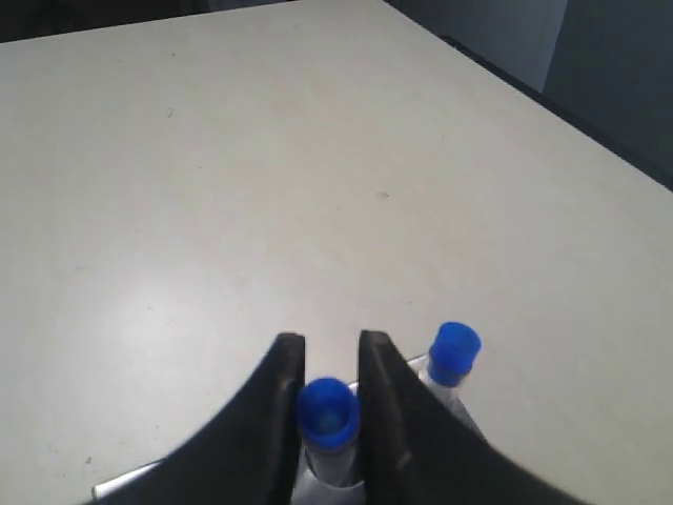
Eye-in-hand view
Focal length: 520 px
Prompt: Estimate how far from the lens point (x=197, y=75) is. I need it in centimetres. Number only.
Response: 51.7

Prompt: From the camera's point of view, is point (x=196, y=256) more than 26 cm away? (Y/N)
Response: Y.

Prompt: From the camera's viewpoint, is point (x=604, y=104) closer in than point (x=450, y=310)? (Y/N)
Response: N.

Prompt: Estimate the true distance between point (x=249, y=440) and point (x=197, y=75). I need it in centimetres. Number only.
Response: 49.5

